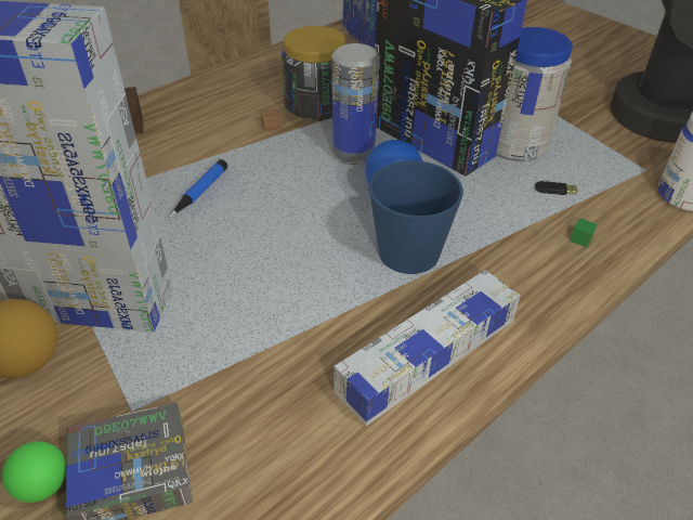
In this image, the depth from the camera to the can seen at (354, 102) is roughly 73.9 cm.
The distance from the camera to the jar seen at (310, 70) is 82.0 cm.
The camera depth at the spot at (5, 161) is 48.5 cm.
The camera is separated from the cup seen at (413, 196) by 68.1 cm.
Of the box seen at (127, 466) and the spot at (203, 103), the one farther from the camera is the spot at (203, 103).
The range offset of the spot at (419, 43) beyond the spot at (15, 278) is 16.4 cm.
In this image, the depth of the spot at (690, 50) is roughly 79.1 cm.
